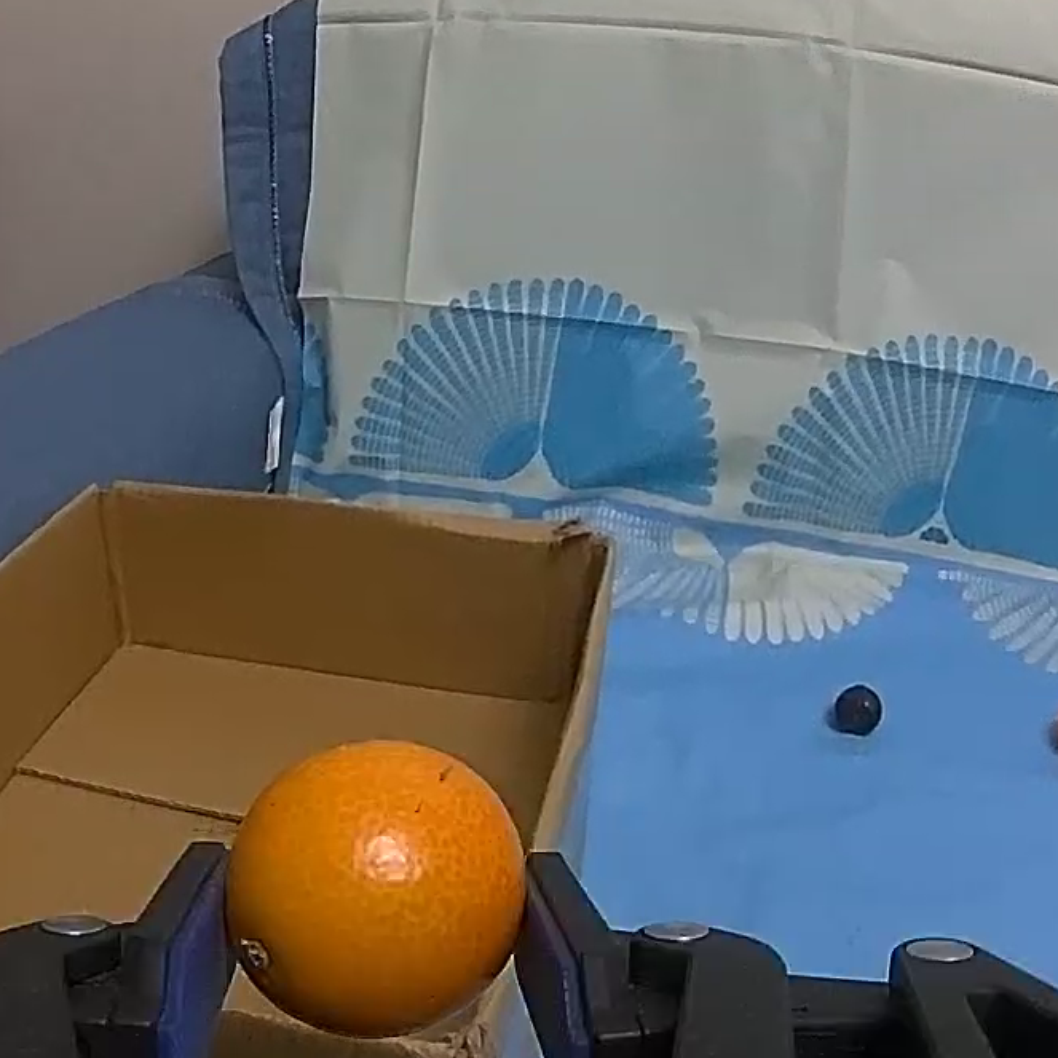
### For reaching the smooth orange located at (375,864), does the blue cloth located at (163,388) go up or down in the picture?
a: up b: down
b

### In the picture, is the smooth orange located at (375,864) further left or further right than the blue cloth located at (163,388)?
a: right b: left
a

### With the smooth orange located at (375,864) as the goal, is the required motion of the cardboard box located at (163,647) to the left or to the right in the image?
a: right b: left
a

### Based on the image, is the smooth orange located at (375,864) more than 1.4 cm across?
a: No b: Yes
b

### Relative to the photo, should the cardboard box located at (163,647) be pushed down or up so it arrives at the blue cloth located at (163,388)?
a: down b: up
b

